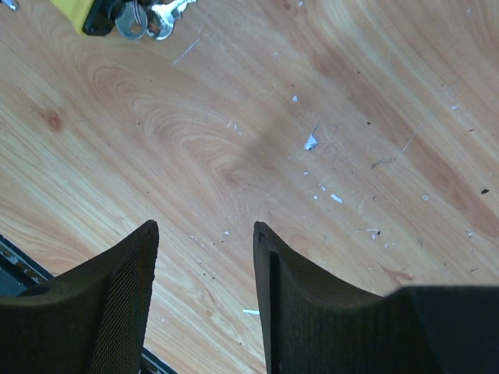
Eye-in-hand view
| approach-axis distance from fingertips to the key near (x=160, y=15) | 11.7 centimetres |
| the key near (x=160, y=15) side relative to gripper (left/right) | Left |
